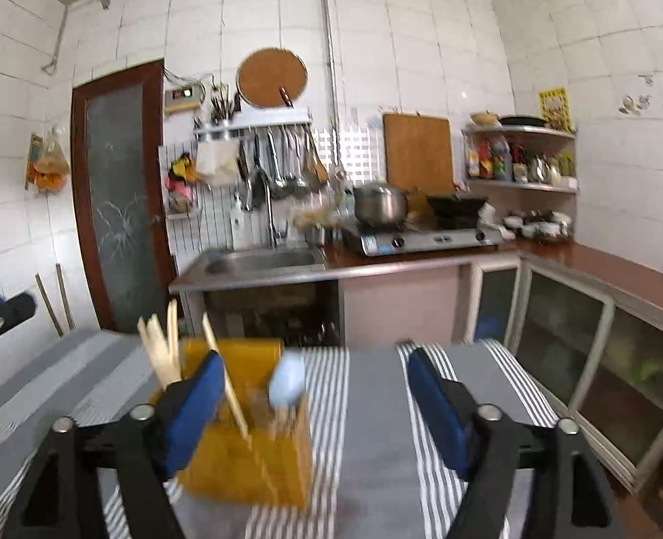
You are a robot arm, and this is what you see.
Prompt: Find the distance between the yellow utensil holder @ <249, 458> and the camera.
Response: about 0.209 meters

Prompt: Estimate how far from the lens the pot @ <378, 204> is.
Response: about 1.205 meters

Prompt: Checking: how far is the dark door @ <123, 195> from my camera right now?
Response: about 1.327 meters

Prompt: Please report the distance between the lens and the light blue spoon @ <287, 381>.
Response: about 0.259 meters

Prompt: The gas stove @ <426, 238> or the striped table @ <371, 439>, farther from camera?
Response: the gas stove

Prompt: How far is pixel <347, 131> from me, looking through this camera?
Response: about 1.453 meters

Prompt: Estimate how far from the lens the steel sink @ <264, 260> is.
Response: about 1.240 meters

